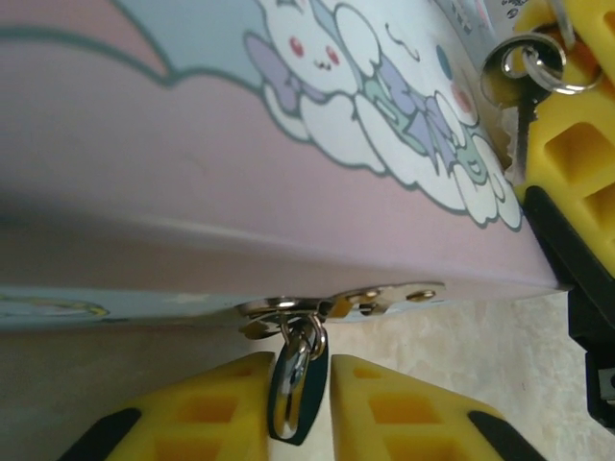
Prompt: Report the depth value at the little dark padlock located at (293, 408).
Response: 7.2 centimeters

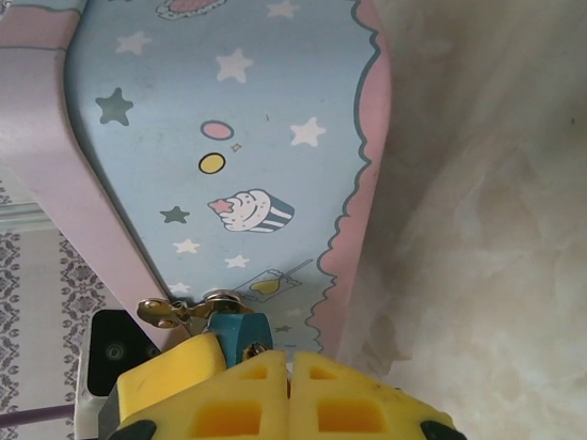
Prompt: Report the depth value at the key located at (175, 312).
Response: 12.8 centimeters

